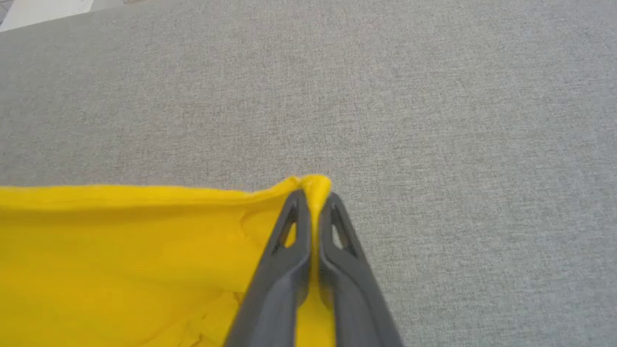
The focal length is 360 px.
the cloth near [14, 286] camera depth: 16.5 cm
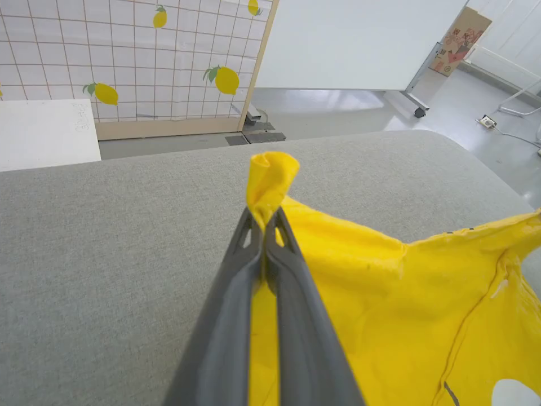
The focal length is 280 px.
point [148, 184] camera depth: 29.7 cm
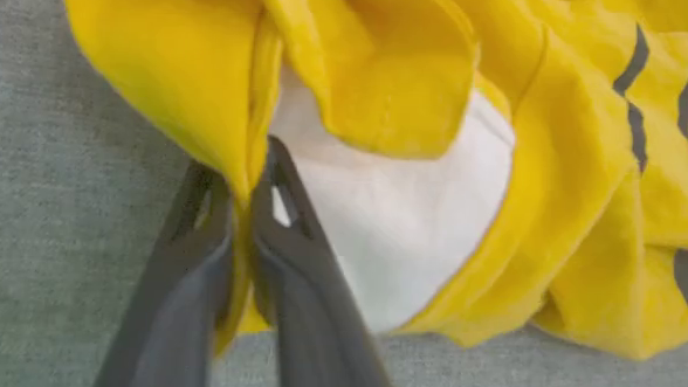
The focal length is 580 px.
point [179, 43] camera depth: 8.5 cm
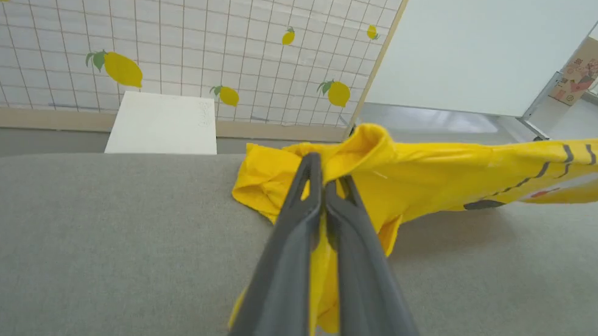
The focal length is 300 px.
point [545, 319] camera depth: 31.0 cm
